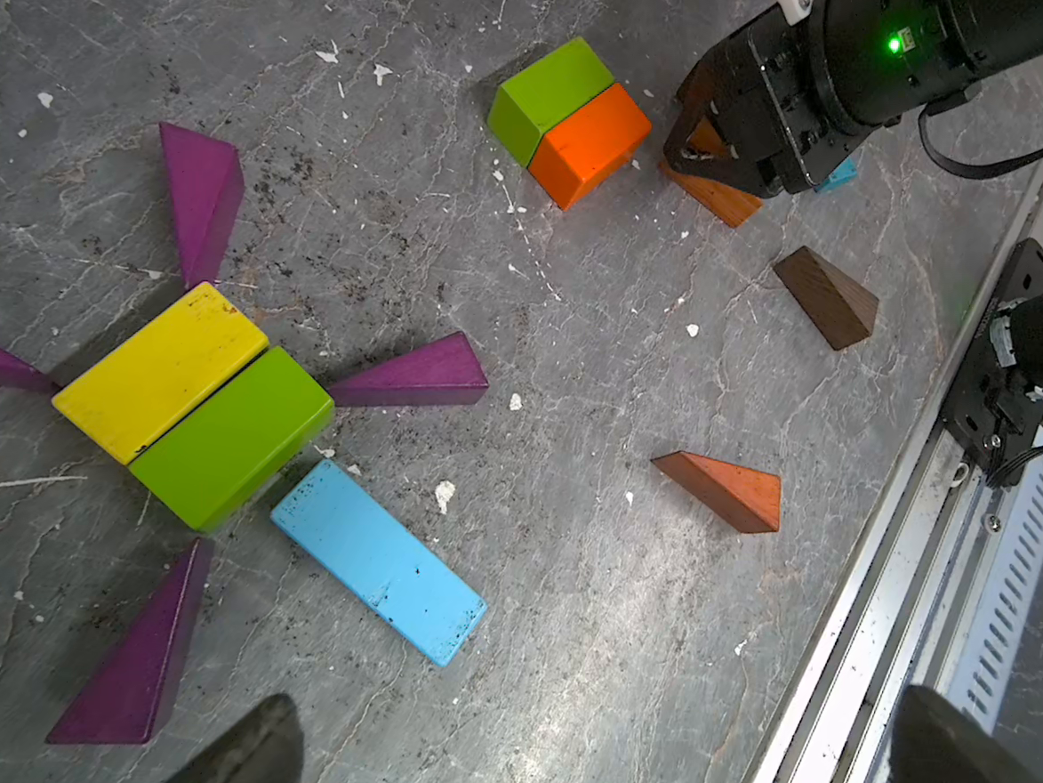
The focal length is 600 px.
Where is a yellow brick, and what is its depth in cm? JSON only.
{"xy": [161, 371], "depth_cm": 20.4}
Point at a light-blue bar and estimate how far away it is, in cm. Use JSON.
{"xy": [379, 558], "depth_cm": 23.0}
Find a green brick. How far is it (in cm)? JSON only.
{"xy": [232, 433], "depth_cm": 20.8}
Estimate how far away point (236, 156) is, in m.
0.23
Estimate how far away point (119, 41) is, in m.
0.25
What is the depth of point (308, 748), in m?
0.22
